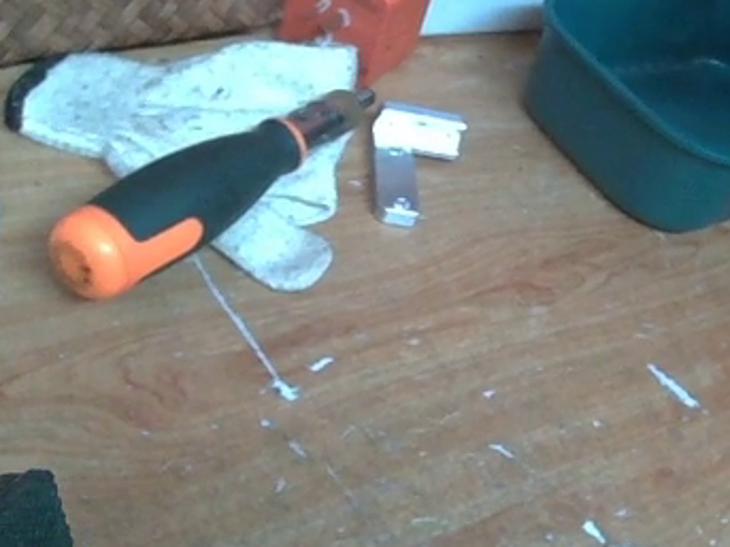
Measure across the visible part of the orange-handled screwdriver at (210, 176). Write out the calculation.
True size ~ 3.4 cm
Endpoints: (193, 145), (235, 222)
Apparent size = sqrt((235 - 193)**2 + (222 - 145)**2) = 88 px
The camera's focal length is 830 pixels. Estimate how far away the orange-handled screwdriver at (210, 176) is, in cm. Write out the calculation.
Depth = focal length * true size / apparent size = 830 * 3.4 / 88 = 32.1 cm
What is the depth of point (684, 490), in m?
0.330
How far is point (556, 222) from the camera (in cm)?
43.1
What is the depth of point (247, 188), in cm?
33.6
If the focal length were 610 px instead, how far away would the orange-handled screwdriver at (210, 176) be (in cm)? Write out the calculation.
Depth = focal length * true size / apparent size = 610 * 3.4 / 88 = 23.6 cm
